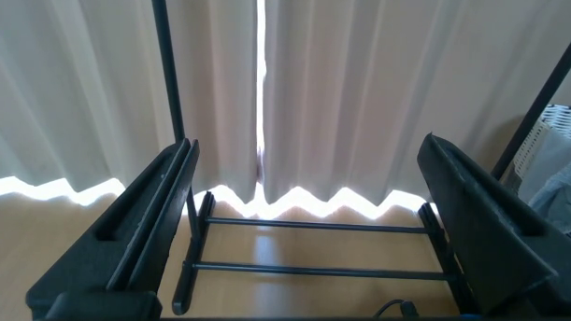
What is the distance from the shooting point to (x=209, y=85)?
79.7cm

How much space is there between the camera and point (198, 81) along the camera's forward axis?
77.6cm

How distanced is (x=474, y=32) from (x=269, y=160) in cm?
59.8

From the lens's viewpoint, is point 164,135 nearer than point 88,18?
No

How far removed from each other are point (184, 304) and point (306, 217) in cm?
43.5

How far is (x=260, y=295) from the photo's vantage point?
786mm

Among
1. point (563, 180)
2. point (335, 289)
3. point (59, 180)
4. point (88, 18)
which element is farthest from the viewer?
point (59, 180)

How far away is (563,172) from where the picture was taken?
523mm

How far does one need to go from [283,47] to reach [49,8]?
53.5 cm

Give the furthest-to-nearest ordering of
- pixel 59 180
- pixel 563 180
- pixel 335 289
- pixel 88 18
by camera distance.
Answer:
pixel 59 180 → pixel 335 289 → pixel 88 18 → pixel 563 180

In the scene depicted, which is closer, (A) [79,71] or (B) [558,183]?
(B) [558,183]

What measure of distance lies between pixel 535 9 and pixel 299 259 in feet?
2.70

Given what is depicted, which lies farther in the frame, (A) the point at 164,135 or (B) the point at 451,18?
(A) the point at 164,135

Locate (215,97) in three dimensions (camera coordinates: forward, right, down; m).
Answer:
(0.820, -0.189, -0.172)

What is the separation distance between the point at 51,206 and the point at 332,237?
910mm

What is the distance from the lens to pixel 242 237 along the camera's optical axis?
0.92 m

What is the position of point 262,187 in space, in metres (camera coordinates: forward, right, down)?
(1.006, -0.077, 0.086)

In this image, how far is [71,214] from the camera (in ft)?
3.15

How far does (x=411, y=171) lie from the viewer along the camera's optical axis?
0.96 meters

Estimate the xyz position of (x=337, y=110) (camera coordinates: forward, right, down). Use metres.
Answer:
(0.792, 0.136, -0.132)

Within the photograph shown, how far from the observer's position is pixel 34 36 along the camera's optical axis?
27.77 inches

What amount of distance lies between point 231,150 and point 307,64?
0.35 metres

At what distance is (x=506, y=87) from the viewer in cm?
77.0
